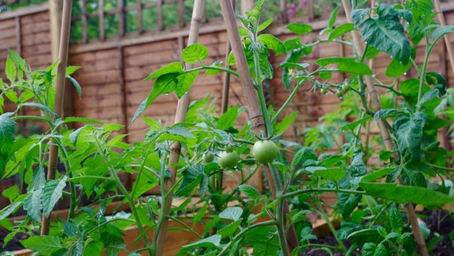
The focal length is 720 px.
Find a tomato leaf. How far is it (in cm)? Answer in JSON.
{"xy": [406, 193], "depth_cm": 89.1}
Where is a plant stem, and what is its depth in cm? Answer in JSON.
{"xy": [125, 193], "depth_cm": 109.3}
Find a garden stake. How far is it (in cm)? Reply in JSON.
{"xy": [224, 107], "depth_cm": 171.3}
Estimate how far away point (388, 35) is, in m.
1.05
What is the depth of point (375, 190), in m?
0.92
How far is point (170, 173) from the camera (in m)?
1.20
